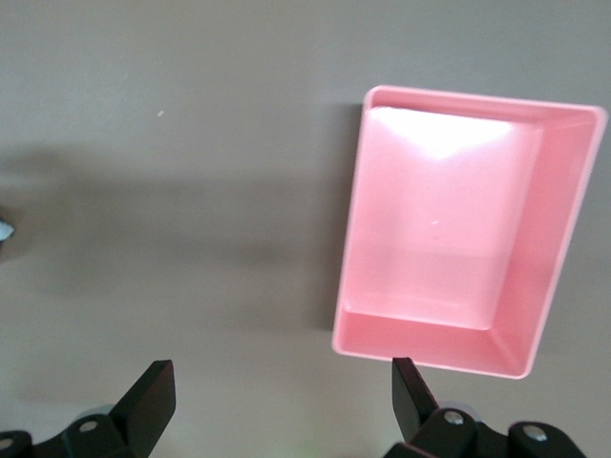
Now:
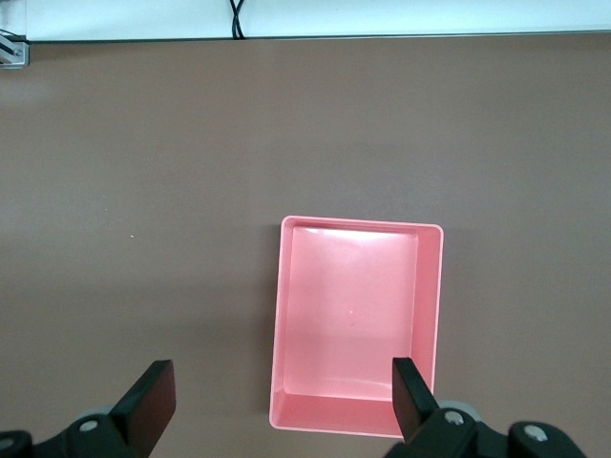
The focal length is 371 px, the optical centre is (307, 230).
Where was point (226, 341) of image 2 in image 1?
[280, 249]
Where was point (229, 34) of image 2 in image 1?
out of view
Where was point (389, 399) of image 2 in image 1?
[470, 327]
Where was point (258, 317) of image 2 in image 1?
[319, 223]
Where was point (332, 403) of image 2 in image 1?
[403, 326]
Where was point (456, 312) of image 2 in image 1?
[574, 230]
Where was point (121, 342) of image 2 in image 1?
[157, 244]
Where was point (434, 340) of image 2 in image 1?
[556, 265]
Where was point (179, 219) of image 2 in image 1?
[220, 95]
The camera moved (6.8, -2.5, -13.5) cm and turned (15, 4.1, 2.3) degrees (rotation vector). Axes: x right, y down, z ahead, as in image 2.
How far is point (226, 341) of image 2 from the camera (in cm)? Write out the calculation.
Same point in image 1: (280, 249)
Lens distortion: small
Without the rotation = (280, 249) rotated by (-15, -4.1, -2.3) degrees = (254, 352)
Shift in x = 254 - 226 = 28 px
Pixels from centre = 254 - 307 = -53 px
Depth = (focal length × move right - pixels from centre × move ahead) / shift = (371 × 6.8 - (-53) × (-13.5)) / 28 = (2522.8 - 715.5) / 28 = 1807.3 / 28 = 64.5 cm
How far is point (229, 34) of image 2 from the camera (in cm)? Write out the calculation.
Same point in image 1: out of view, so can't triangulate
Estimated depth ≈ 64.9 cm
